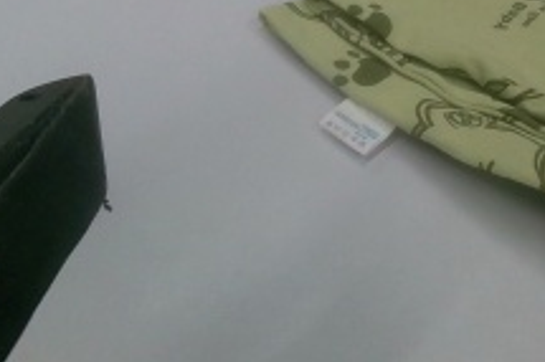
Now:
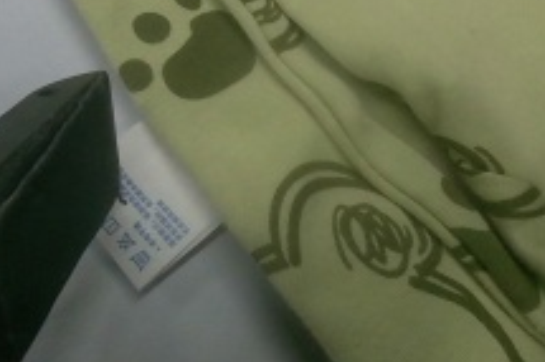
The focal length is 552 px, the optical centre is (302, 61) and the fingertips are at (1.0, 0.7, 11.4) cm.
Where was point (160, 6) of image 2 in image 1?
[343, 57]
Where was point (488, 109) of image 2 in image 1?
[505, 67]
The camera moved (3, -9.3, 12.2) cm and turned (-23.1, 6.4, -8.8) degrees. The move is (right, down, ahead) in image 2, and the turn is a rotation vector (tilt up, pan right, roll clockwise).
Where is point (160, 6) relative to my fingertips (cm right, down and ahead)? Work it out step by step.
Match in image 1: (343, 57)
Lens distortion: small
Without the rotation = (343, 57) rotated by (23.1, -6.4, 8.8) degrees = (300, -176)
Disparity in y = -176 - 6 = -182 px
Pixels from centre = -176 - 61 = -237 px
Depth = (focal length · move down - pixels from centre · move ahead) / disparity = (552 · (-9.3) - (-237) · 12.2) / (-182) = (-5133.6 - (-2891.4)) / (-182) = -2242.2 / (-182) = 12.3 cm
Right of the camera = (x - centre x) · depth / focal length = (160 - 302) · 12.3 / 552 = -3.2 cm
Down from the camera = (y - centre y) · depth / focal length = (6 - 61) · 12.3 / 552 = -1.2 cm
From the fingertips = (right, down, depth) - fingertips = (-3.2, -1.2, 12.3) - (1.0, 0.7, 11.4) = (-4.2, -1.9, 0.9) cm
Between the fingers? no
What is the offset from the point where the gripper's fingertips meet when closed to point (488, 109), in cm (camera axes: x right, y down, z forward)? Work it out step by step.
Match in image 1: (505, 67)
Lens distortion: small
Without the rotation = (505, 67) rotated by (23.1, -6.4, 8.8) degrees = (463, -134)
Disparity in y = -134 - 109 = -243 px
Pixels from centre = -134 - 61 = -195 px
Depth = (focal length · move down - pixels from centre · move ahead) / disparity = (552 · (-9.3) - (-195) · 12.2) / (-243) = (-5133.6 - (-2379)) / (-243) = -2754.6 / (-243) = 11.3 cm
Right of the camera = (x - centre x) · depth / focal length = (488 - 302) · 11.3 / 552 = 3.8 cm
Down from the camera = (y - centre y) · depth / focal length = (109 - 61) · 11.3 / 552 = 1.0 cm
From the fingertips = (right, down, depth) - fingertips = (3.8, 1.0, 11.3) - (1.0, 0.7, 11.4) = (2.8, 0.3, -0.1) cm
Between the fingers? maybe
